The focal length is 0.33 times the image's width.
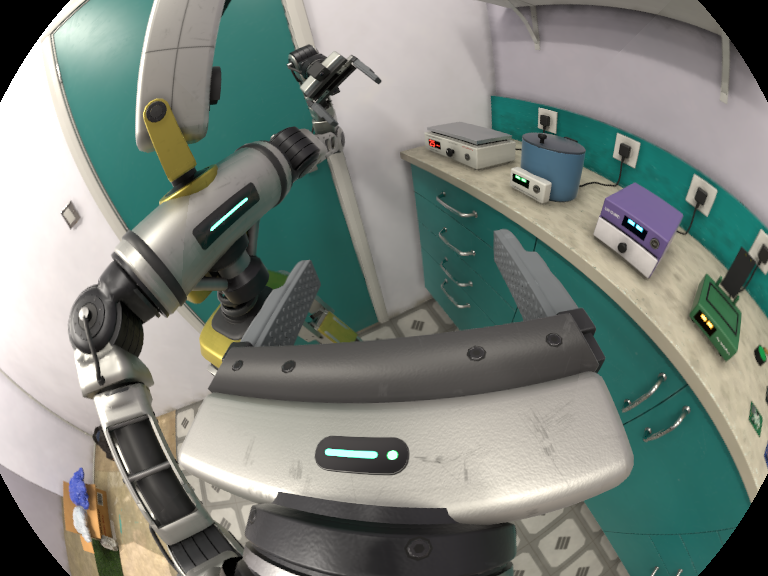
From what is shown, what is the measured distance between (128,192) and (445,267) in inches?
49.49

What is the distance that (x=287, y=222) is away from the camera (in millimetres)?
886

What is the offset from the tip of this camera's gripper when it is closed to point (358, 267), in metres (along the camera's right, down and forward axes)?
(-0.126, -0.076, 1.011)

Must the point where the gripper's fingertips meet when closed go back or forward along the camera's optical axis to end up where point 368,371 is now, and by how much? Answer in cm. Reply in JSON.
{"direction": "back", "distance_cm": 9.1}

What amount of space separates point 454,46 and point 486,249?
804 mm

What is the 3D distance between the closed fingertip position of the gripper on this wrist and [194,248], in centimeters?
26.2

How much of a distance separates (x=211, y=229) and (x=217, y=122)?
0.600 m

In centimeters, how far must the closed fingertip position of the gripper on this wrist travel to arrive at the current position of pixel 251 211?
28.6

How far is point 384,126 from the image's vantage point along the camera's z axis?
2.590 feet

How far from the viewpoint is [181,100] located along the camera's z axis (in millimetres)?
175

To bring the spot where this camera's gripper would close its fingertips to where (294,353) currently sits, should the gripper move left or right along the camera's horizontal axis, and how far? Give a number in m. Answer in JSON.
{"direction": "left", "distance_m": 0.037}

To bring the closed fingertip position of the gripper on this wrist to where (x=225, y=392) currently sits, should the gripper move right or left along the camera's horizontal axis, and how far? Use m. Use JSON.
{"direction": "left", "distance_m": 0.058}

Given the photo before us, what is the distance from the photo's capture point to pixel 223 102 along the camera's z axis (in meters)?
0.525

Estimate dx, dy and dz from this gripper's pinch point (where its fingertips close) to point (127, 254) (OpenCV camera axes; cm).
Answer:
(-29.6, -2.0, 3.1)

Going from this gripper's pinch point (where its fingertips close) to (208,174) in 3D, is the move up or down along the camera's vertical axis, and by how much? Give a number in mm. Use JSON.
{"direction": "up", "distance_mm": 133}

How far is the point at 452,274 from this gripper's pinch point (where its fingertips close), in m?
0.890

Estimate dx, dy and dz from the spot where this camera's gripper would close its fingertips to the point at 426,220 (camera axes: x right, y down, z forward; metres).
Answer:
(0.162, -0.257, 0.859)

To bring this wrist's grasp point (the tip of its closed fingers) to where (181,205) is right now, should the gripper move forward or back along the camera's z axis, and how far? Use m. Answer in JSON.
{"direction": "forward", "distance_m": 0.086}

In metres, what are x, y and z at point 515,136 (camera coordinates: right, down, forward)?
(0.546, -0.630, 0.841)

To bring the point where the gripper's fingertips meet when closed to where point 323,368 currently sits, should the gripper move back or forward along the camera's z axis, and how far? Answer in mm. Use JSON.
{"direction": "back", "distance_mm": 87}
